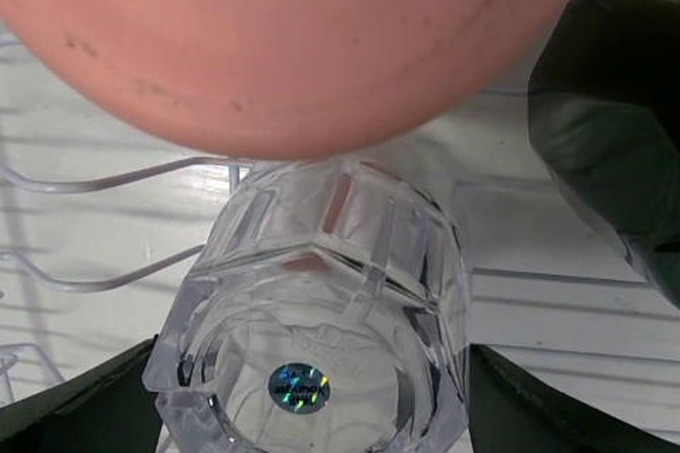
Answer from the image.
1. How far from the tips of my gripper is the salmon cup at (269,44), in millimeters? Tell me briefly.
Around 110 millimeters to the salmon cup at (269,44).
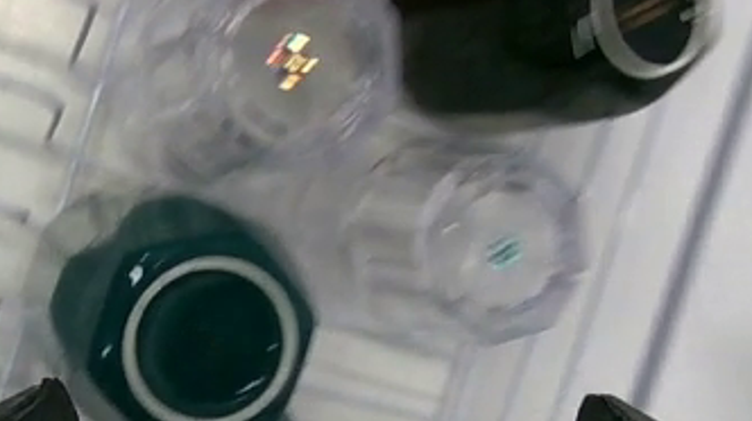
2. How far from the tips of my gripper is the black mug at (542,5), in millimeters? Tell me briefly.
Around 185 millimeters to the black mug at (542,5).
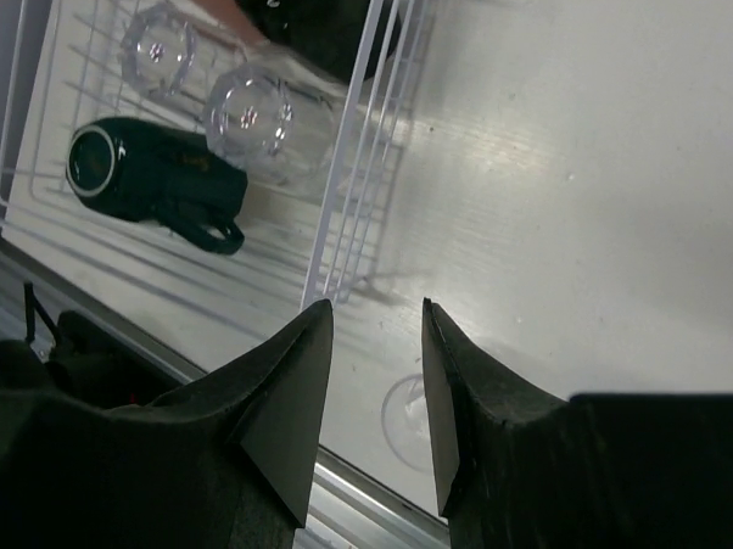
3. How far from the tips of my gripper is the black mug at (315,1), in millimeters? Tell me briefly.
Around 216 millimeters to the black mug at (315,1).
